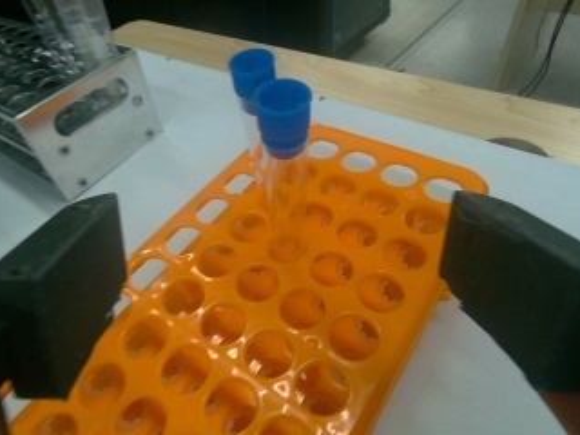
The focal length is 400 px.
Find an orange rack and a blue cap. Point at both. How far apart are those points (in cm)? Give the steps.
Orange rack: pixel (254, 345), depth ≈ 15.0 cm
Blue cap: pixel (283, 95), depth ≈ 11.5 cm
Offset in the image plane ≈ 8.5 cm
Depth offset = 15.0 - 11.5 = 3.5 cm
Straight-line distance = sqrt(offset in the image plane^2 + depth offset^2) = sqrt(8.5^2 + 3.5^2) = 9.2 cm
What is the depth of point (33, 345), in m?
0.065
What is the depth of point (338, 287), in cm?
16.0
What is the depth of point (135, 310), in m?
0.165
